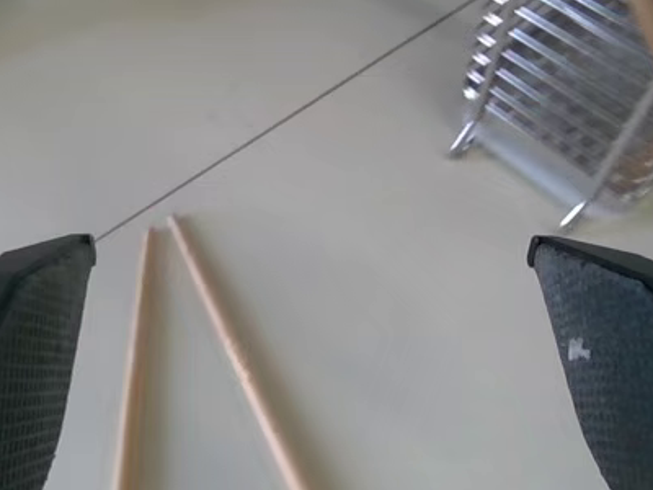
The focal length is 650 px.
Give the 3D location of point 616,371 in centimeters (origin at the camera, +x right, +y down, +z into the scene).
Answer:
(3.6, 1.6, 8.6)

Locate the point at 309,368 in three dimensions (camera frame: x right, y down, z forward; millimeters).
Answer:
(-7, 45, 241)

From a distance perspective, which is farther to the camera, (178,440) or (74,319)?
(178,440)

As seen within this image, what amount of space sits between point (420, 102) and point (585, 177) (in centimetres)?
8.1

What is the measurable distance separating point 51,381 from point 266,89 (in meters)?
0.246

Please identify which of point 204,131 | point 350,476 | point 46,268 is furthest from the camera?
point 204,131

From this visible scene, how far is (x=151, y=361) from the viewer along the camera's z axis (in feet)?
0.791

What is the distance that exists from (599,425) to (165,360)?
0.179 metres

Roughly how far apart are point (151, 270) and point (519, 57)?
167mm

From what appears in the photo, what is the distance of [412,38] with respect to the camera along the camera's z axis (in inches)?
12.70

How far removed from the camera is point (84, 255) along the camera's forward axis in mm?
98

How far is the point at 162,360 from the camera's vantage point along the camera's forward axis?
241mm

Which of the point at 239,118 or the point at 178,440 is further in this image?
the point at 239,118

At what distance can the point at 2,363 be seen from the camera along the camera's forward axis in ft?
0.221

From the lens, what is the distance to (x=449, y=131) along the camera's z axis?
0.963 ft

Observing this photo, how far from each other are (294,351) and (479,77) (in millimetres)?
131

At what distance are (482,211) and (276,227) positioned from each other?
0.085 m

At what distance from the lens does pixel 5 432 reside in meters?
0.068

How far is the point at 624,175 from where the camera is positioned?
0.255 m

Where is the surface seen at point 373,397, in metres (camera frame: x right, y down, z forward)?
(0.016, 0.054, 0.236)

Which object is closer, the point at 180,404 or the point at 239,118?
the point at 180,404

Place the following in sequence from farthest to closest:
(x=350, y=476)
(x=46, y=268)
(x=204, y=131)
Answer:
1. (x=204, y=131)
2. (x=350, y=476)
3. (x=46, y=268)

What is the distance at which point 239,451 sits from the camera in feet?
0.741
